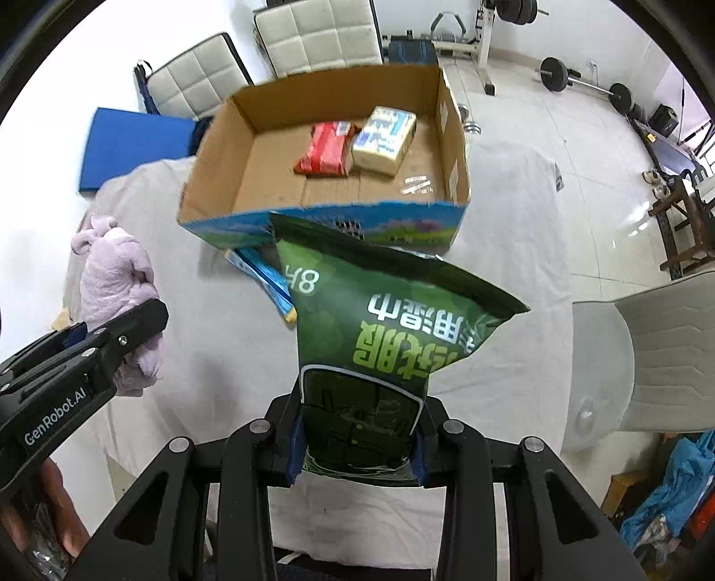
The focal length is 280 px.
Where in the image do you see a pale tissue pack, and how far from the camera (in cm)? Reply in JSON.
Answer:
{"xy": [384, 138], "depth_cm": 30.7}

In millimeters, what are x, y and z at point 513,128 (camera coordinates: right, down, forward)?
(819, -917, 1079)

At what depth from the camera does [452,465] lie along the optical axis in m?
0.064

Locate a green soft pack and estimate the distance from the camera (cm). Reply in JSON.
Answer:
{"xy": [380, 326], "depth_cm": 7.1}

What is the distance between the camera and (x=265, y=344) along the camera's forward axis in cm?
33.7

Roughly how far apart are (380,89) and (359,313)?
396 mm

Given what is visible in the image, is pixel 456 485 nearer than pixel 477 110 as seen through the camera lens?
Yes

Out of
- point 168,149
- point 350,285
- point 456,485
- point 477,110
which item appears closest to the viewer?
point 456,485

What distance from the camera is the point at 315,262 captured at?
0.077 m

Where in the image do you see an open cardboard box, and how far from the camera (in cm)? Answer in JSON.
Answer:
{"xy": [214, 165], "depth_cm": 32.4}

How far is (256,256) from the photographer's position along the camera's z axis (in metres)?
0.355

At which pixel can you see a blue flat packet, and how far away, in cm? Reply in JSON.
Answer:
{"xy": [263, 277], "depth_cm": 34.8}

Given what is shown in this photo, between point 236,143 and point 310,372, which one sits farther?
point 236,143

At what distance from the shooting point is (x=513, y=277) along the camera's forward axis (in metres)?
0.307

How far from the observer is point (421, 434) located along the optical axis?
77 millimetres

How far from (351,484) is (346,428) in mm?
280

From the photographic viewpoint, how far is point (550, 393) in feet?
0.892

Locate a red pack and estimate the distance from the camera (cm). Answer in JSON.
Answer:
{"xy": [326, 149], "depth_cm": 34.4}

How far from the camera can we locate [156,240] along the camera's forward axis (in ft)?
1.327

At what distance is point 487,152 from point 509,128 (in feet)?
3.857

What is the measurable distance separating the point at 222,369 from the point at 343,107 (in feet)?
1.411

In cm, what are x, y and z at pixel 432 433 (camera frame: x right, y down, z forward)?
(2.3, 4.1, 7.7)
